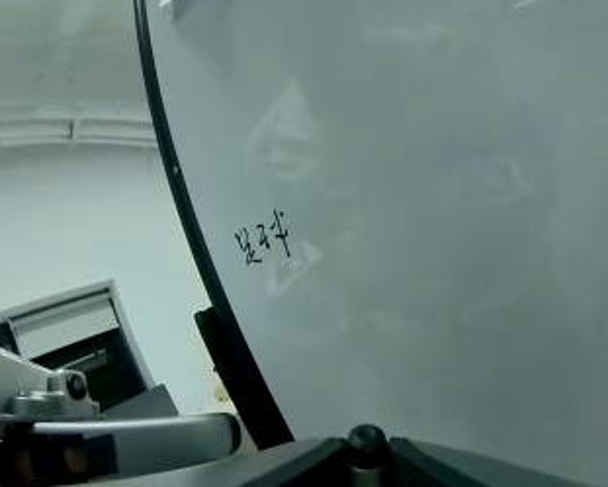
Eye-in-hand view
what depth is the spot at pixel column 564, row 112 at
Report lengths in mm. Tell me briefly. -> Roughly 92 mm.
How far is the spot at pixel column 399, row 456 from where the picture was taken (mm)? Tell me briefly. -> 79 mm or so.
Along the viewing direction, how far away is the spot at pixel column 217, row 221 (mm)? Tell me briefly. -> Roughly 227 mm from the viewpoint.
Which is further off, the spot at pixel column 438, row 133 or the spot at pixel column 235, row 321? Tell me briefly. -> The spot at pixel column 235, row 321 is further.
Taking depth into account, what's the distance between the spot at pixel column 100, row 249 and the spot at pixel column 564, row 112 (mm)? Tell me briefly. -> Roughly 2476 mm.
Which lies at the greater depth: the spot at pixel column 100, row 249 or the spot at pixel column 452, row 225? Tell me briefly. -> The spot at pixel column 100, row 249 is the farther one.
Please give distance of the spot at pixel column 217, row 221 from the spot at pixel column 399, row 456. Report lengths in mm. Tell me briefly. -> roughly 196 mm
